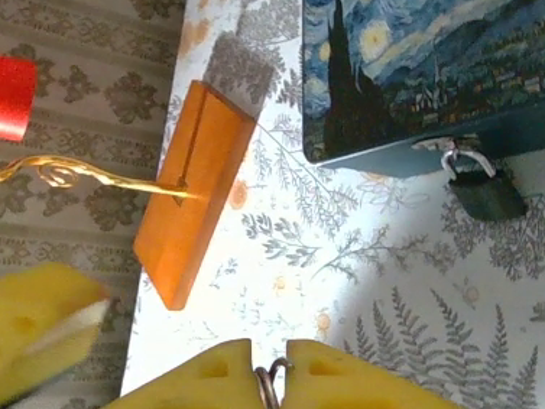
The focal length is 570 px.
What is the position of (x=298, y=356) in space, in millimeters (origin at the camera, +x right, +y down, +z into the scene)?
(4, 23, 87)

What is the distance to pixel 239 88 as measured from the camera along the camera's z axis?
550 millimetres

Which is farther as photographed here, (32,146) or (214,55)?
(32,146)

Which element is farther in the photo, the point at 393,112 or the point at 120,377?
the point at 120,377

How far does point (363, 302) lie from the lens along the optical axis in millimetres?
389

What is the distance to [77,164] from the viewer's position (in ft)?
1.740

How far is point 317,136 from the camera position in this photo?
1.084 feet

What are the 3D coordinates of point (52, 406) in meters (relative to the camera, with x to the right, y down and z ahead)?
(-0.273, 0.251, 0.716)

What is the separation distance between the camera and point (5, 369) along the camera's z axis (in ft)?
0.465

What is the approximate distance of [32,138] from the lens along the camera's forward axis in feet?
2.196

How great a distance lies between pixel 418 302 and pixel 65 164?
1.126 feet

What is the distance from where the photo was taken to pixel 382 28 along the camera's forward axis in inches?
11.69

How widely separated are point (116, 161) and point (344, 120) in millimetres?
485

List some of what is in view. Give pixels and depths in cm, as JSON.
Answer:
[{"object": "blue starry-night box", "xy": [477, 0], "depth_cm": 24.9}, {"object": "tiny dark padlock", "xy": [490, 192], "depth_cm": 29.2}]

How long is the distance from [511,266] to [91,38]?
22.90 inches

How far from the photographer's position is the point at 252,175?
1.691ft

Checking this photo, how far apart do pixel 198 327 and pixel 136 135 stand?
0.302 m

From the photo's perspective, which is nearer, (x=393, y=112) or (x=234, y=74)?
(x=393, y=112)
